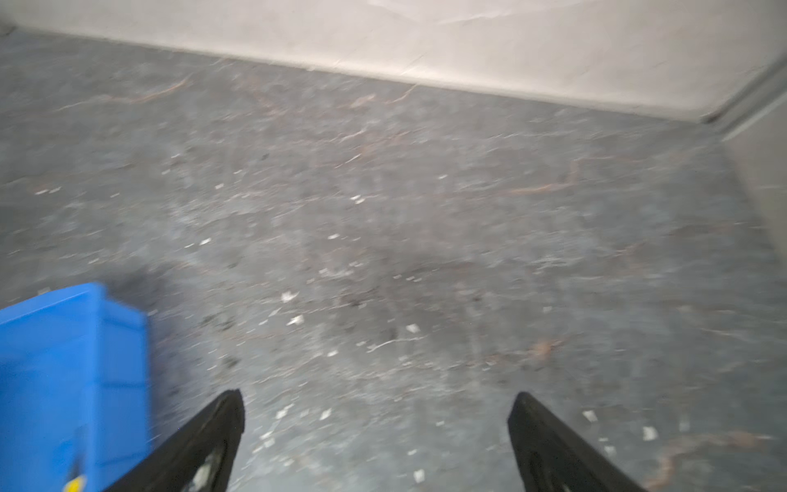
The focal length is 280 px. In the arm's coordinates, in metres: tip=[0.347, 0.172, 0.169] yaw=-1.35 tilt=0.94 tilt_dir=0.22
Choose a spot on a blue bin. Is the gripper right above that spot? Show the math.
Blue bin: at (75, 398)
Spot straight below the gripper: (377, 398)
Error right in the image ≈ -0.253 m
Error up in the image ≈ 0.002 m
Image right, in the arm's axes = (cos(yaw), sin(yaw)) = (cos(-1.35), sin(-1.35)) = (0.219, -0.976)
Image up, in the arm's axes = (-sin(yaw), cos(yaw)) = (0.976, 0.219)
Move = error right * image right + error up * image up = -0.253 * (0.219, -0.976) + 0.002 * (0.976, 0.219) = (-0.053, 0.247) m
Target = tip + move = (0.347, 0.172) + (-0.053, 0.247) = (0.294, 0.419) m
Distance to move = sqrt((-0.053)^2 + 0.247^2) = 0.253 m
Lined up (within 0.02 m)? 0.253 >= 0.02, so no
